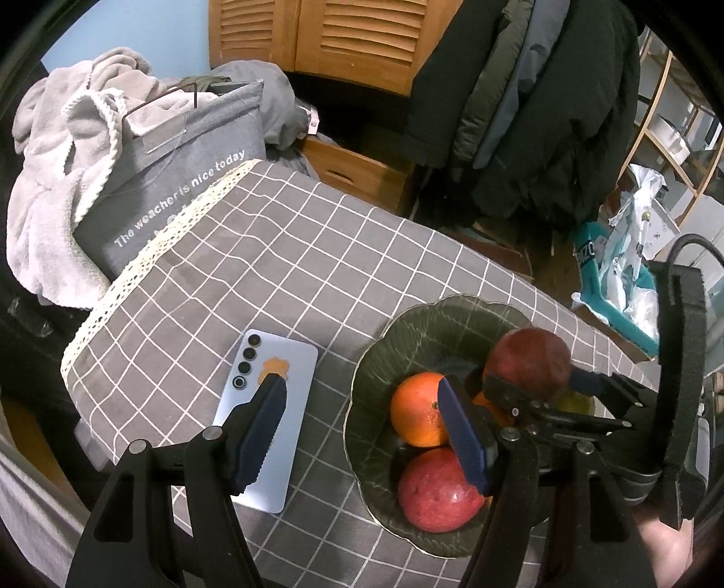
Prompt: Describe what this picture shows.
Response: A table with a grey and white checked cloth holds a phone and a scalloped green bowl of fruit, with black gripper fingers in front and a fabric basket, hanging coats and shelves around it.

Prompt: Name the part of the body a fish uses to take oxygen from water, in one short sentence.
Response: A fish uses its gills to take oxygen from water.

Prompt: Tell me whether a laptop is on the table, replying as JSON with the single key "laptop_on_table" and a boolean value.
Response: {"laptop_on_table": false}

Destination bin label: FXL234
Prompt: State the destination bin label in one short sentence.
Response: The destination bin label is FXL234.

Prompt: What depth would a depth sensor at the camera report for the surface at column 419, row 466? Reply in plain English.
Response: About 17.3cm from the camera.

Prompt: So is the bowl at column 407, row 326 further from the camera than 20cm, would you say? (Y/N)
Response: Y

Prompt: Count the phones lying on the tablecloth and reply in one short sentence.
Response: There is one phone on the tablecloth.

